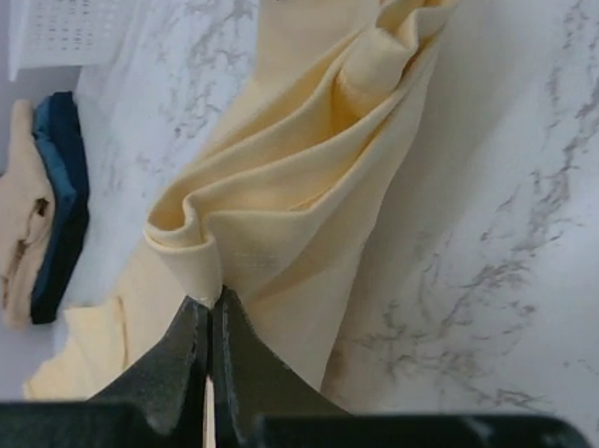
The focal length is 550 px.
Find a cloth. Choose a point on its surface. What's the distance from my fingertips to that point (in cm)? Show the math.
Where the fingertips would meet: at (214, 302), depth ~ 14.9 cm
Cloth: at (20, 199), depth ~ 69.1 cm
Ahead = object depth - fingertip depth = 69.1 - 14.9 = 54.2 cm
Right of the fingertips ~ -25.0 cm
Down from the fingertips ~ -6.2 cm
Distance = sqrt(ahead**2 + right**2 + down**2) = sqrt(54.2**2 + (-25.0)**2 + (-6.2)**2) = 60.0 cm
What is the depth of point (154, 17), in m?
0.504
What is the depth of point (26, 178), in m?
0.678
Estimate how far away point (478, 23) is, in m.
0.194
